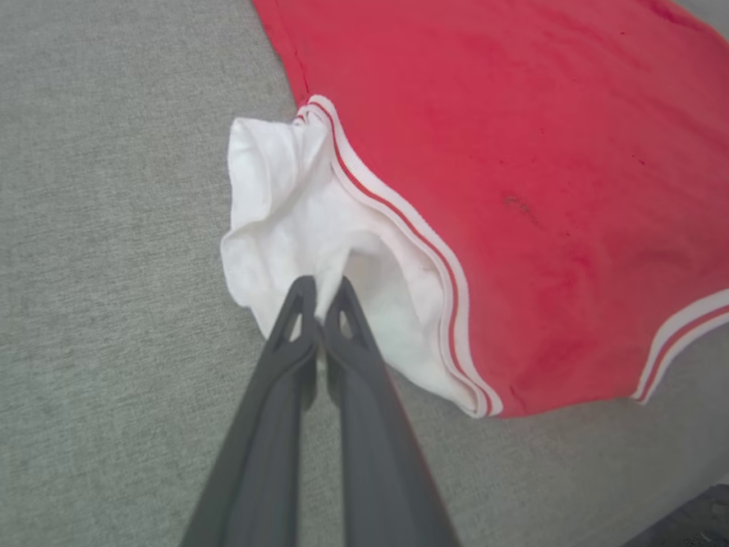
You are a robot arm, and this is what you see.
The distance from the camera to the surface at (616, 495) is 6.9 inches.
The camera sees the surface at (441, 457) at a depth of 6.4 inches.
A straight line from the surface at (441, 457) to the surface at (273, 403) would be 4.6 inches long.
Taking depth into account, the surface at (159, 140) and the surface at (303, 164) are 2.9 inches apart.
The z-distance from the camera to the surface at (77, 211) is 6.3 inches.
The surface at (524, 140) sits 9.0 inches from the camera.
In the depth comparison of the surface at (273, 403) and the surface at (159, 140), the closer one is the surface at (273, 403).
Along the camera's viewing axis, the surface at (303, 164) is 6.6 inches out.
